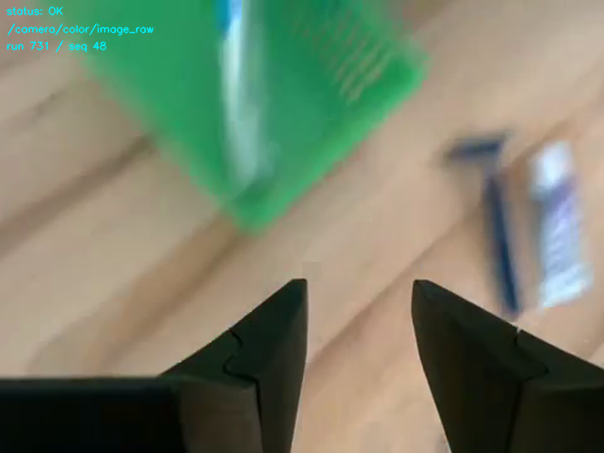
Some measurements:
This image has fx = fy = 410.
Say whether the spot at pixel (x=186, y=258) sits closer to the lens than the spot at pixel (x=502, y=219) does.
yep

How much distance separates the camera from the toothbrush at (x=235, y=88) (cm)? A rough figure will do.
22

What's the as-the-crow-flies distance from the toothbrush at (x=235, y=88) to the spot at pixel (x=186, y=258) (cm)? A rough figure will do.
9

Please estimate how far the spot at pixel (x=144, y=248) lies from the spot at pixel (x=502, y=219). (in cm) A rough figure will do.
22

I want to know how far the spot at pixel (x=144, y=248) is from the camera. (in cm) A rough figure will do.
21

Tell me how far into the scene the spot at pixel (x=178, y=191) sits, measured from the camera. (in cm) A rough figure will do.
21

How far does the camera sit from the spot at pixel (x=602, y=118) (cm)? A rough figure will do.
28

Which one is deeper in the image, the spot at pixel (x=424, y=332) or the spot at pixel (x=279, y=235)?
spot at pixel (x=279, y=235)

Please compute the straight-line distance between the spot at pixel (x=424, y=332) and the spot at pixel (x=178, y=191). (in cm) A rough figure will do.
16

